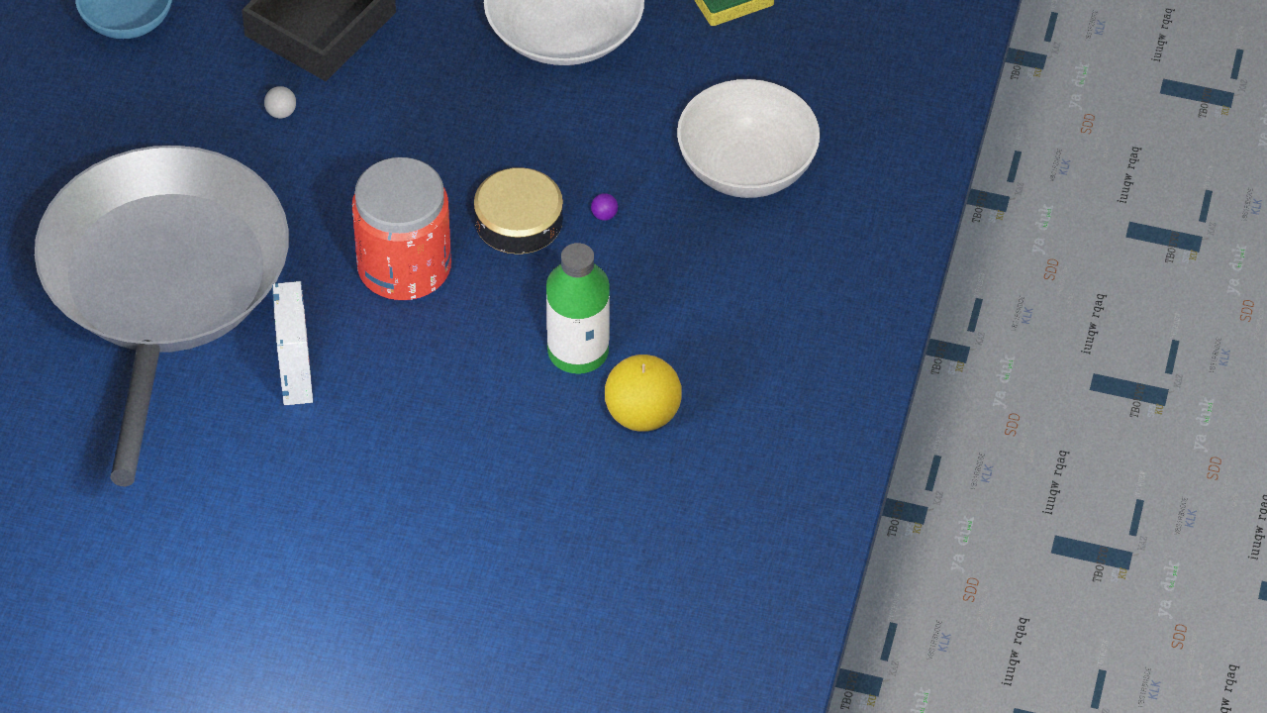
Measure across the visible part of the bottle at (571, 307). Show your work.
Physical size ≈ 5.6 cm
Edge pixels: (546, 307), (608, 307)
Size in the image = 608 - 546 = 62 px
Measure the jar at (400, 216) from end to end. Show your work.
Physical size ≈ 13.7 cm
Edge pixels: (397, 157), (406, 299)
Size in the image = √((406 - 397)² + (299 - 157)²) = 142 px
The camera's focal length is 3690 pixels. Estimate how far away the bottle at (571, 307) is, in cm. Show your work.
Distance from the camera = focal length × physical size / size in the image = 3690 × 5.6 / 62 = 333.3 cm
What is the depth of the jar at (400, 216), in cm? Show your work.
Distance from the camera = focal length × physical size / size in the image = 3690 × 13.7 / 142 = 356.0 cm
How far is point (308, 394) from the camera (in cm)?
342.5
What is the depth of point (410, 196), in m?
3.44
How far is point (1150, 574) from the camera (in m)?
4.28
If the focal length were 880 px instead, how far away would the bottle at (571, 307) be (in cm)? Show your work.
Distance from the camera = focal length × physical size / size in the image = 880 × 5.6 / 62 = 79.5 cm
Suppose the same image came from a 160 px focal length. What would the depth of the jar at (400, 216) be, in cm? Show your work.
Distance from the camera = focal length × physical size / size in the image = 160 × 13.7 / 142 = 15.4 cm
